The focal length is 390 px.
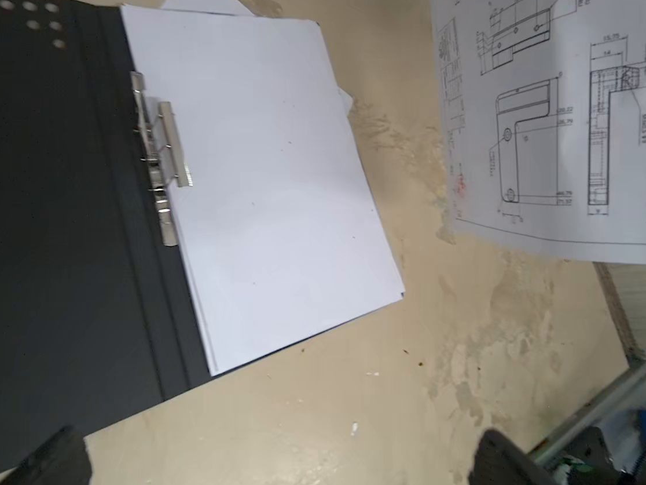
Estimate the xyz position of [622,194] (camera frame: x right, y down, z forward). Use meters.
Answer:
(0.177, -0.027, 0.246)

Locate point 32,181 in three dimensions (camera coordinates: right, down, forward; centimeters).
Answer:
(-20.2, -4.0, 25.1)

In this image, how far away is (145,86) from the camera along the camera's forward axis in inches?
12.08

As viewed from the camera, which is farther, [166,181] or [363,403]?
[363,403]

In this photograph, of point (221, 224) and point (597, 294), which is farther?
point (597, 294)

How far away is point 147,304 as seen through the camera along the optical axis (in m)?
0.278

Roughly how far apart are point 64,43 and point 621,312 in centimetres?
82.6

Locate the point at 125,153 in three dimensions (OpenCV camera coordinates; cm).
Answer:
(-15.5, -6.5, 29.0)

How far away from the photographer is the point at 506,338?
50.1 cm

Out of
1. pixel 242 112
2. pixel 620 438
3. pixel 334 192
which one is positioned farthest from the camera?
pixel 620 438

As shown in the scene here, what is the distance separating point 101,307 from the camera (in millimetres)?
261

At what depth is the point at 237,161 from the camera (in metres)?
0.340

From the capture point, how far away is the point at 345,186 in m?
0.406

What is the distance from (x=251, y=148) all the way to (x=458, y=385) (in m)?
0.323

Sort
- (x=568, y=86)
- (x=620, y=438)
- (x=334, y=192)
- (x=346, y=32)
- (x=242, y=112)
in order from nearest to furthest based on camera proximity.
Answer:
(x=568, y=86), (x=242, y=112), (x=334, y=192), (x=346, y=32), (x=620, y=438)

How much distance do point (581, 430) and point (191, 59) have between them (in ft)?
2.027

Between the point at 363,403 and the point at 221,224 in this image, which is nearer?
the point at 221,224

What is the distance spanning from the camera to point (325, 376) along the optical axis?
0.352 m

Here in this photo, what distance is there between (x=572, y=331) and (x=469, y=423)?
25.0 cm

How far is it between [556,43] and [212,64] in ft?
0.876

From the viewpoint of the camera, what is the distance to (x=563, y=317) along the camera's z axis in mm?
579

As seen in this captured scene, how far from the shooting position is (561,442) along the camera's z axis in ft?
1.661

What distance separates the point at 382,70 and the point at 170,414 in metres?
0.417
